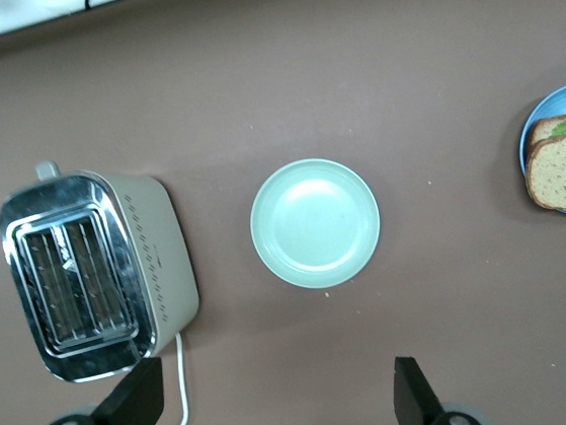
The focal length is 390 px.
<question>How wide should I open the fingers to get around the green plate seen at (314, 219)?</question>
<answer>19.8 centimetres</answer>
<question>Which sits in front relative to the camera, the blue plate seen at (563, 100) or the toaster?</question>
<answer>The toaster</answer>
